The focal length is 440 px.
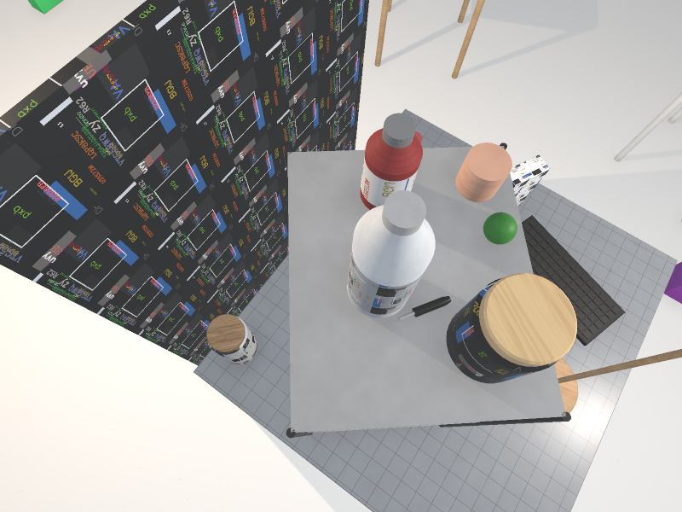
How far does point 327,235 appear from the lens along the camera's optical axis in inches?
19.51

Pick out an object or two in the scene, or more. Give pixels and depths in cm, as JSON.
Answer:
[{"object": "cylinder", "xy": [483, 171], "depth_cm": 47.7}, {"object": "bottle", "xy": [390, 160], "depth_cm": 42.1}, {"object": "ball", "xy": [499, 228], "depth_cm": 46.8}]

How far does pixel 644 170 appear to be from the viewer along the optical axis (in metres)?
1.96

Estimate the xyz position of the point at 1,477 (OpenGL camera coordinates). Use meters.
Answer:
(-1.119, -0.729, -1.442)

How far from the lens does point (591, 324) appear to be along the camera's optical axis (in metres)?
0.98

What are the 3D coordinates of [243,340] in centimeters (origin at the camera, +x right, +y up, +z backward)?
(-18.3, -15.7, -82.1)

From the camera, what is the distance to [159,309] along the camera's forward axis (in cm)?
98.3

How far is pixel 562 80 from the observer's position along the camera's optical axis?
214.5 centimetres

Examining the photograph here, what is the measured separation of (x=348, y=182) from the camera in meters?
0.52

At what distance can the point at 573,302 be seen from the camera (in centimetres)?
99.9

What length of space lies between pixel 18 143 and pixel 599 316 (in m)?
1.10

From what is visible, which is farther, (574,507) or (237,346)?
(574,507)

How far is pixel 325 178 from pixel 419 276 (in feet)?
0.69

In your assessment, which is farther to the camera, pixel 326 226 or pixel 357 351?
pixel 326 226

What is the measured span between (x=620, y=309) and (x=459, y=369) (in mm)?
762

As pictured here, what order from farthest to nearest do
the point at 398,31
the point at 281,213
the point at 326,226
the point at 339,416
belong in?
the point at 398,31 > the point at 281,213 > the point at 326,226 > the point at 339,416

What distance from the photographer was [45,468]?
145.5 centimetres

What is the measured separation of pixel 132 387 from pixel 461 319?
1.49 m
